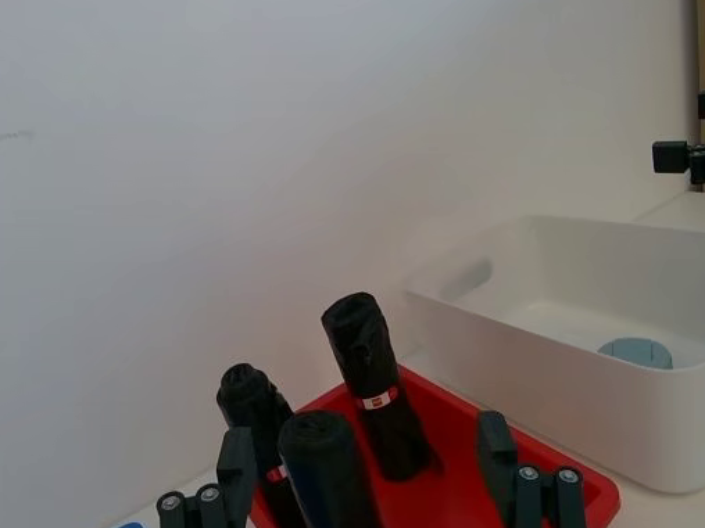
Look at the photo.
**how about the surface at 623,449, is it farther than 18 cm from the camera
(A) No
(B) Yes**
B

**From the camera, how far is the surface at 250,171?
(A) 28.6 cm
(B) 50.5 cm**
B

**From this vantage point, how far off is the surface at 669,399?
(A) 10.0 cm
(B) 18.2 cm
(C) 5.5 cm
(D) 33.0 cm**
D

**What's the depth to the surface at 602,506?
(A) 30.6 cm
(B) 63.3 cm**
A

